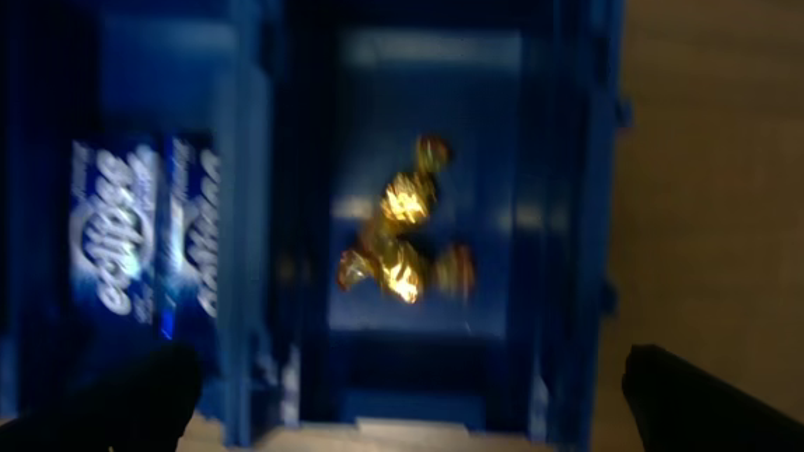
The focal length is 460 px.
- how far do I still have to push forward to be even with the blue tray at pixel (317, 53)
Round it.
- Around 4 inches
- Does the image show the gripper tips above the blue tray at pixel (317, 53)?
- No
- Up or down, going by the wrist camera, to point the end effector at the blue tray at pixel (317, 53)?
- Up
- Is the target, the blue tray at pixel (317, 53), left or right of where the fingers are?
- Left
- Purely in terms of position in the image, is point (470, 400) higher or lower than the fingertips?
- Lower
